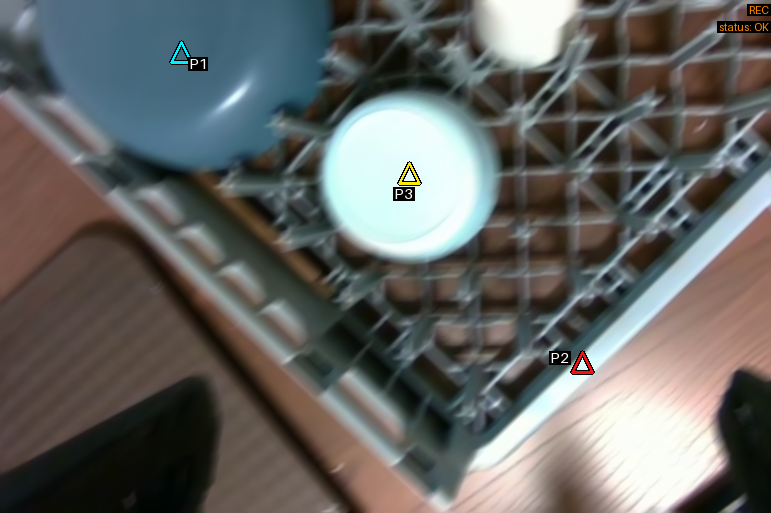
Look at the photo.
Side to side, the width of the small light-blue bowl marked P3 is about 4.4 inches.
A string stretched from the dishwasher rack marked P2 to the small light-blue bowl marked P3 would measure 7.6 inches.
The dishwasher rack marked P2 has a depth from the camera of 15.0 inches.
